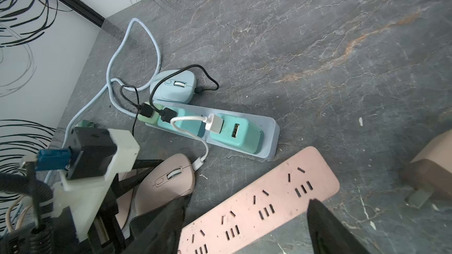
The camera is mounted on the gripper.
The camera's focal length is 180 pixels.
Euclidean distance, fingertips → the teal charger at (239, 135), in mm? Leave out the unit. 71
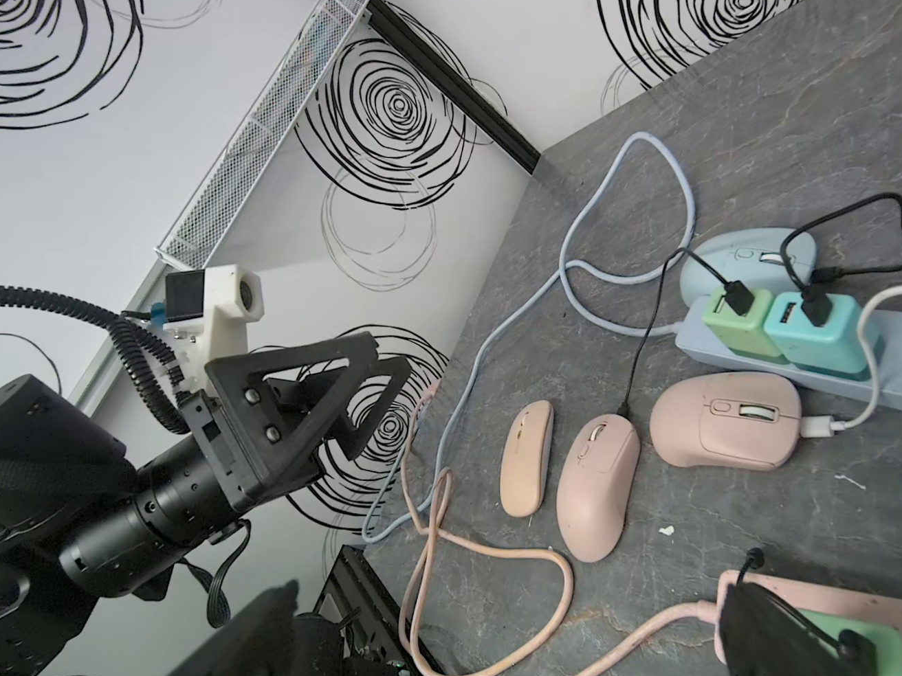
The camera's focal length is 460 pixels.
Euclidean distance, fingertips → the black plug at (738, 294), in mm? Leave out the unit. 223
